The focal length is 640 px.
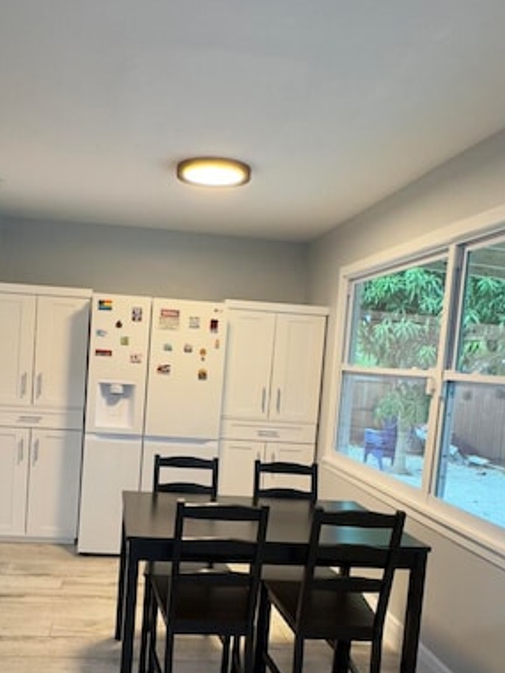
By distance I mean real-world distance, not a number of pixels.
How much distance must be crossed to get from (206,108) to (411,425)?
205 centimetres

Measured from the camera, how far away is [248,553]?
2.40 meters

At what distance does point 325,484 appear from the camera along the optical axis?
4657 millimetres

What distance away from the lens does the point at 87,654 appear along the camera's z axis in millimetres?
2920

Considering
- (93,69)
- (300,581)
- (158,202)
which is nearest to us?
(93,69)

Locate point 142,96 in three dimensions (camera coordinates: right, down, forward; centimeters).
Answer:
(-46, -94, 262)

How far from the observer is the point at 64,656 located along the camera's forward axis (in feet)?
9.41

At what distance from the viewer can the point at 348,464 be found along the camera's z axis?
14.2 ft

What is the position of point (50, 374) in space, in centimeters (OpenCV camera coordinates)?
(-153, 30, 462)

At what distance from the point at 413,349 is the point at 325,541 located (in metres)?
1.54

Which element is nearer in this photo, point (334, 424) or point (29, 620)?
point (29, 620)

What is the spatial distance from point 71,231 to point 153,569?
3.25 meters

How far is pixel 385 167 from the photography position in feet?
11.5

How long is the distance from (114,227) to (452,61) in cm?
342

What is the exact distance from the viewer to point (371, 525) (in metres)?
2.50

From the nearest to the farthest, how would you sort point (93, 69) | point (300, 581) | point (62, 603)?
point (93, 69) → point (300, 581) → point (62, 603)

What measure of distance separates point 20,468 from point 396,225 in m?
3.09

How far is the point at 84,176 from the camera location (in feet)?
12.5

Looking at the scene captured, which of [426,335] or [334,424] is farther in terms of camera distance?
[334,424]

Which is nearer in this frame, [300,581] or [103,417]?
[300,581]

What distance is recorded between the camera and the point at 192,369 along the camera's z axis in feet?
15.5

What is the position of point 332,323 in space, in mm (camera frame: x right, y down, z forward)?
(555, -71, 4890)

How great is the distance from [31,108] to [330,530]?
224cm
